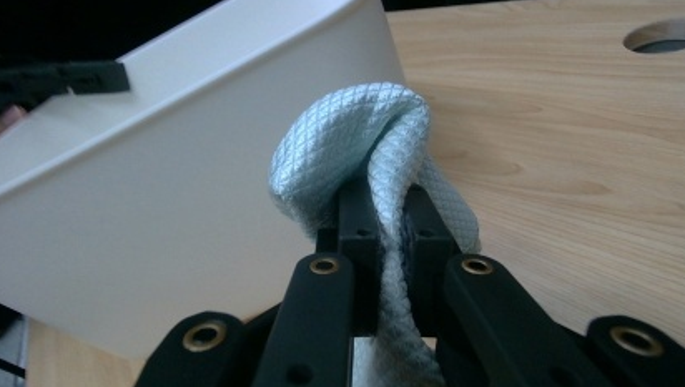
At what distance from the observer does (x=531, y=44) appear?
33.8 cm

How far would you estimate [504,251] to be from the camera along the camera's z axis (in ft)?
0.659

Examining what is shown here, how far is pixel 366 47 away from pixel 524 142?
169mm

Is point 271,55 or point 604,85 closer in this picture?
point 271,55

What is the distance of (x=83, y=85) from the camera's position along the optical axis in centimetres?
27.1

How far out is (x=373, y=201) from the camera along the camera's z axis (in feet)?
0.309

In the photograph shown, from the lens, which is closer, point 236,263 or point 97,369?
point 236,263

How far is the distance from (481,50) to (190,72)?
0.913 ft

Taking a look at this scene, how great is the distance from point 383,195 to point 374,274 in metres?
0.023

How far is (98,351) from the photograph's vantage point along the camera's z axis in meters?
0.280

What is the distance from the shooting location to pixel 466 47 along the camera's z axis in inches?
15.15

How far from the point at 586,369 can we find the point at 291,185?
0.068 metres

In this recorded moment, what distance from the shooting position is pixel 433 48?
413mm

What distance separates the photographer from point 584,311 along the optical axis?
0.164m

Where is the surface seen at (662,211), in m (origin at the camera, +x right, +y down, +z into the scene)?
(0.162, 0.009, 0.181)

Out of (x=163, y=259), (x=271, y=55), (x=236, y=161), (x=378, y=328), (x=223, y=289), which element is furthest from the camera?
(x=223, y=289)

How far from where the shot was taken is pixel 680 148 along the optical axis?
201mm

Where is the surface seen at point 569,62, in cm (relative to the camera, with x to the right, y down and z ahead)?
(18.7, -10.9, 29.6)

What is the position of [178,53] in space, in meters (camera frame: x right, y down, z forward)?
(-0.125, -0.107, 0.276)

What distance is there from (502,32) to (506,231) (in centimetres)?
26.4

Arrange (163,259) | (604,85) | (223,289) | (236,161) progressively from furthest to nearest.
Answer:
(604,85), (223,289), (163,259), (236,161)

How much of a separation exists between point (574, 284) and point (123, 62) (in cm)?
33.1

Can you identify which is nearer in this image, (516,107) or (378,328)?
(378,328)
